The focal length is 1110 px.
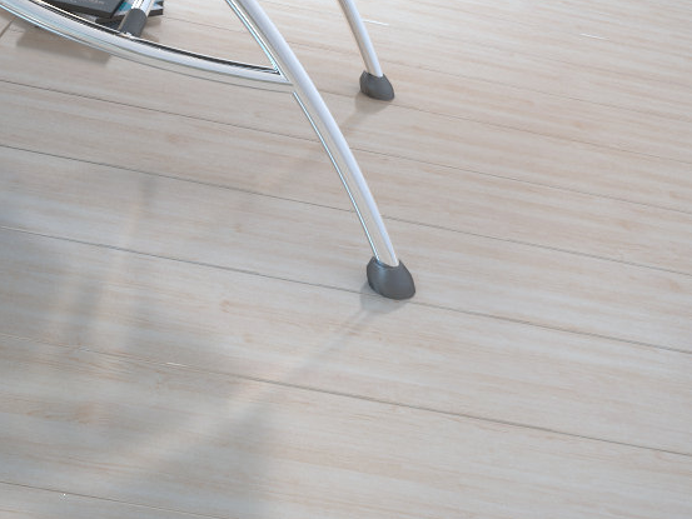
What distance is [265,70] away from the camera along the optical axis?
150cm

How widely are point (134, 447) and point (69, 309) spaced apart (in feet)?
0.89

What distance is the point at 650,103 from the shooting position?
8.69ft

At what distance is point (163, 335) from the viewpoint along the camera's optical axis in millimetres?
1454

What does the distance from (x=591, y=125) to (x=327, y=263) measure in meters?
0.98

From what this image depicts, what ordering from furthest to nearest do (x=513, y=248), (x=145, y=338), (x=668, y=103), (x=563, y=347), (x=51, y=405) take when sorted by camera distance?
(x=668, y=103) → (x=513, y=248) → (x=563, y=347) → (x=145, y=338) → (x=51, y=405)

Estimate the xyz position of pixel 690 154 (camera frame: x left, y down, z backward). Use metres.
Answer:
(-0.74, -0.23, -2.42)

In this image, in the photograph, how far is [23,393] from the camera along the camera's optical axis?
1.30m

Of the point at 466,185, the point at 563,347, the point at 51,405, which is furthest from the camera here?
the point at 466,185

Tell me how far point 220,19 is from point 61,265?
1.13 m

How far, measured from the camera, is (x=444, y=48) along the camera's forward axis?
105 inches

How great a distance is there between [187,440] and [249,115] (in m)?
0.95

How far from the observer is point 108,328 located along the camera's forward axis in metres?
1.44

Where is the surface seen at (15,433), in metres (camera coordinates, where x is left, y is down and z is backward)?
(0.37, 0.19, -1.24)

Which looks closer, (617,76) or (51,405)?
(51,405)

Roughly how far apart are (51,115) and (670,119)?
1.43 m

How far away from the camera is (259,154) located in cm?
197

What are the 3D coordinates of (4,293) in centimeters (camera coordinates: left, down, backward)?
(45, 4, -146)

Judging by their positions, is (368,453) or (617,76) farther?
(617,76)

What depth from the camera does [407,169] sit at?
6.72 ft

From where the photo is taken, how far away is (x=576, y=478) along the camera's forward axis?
139cm

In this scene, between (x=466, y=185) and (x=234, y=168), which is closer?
(x=234, y=168)

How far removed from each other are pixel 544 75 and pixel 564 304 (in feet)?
3.46
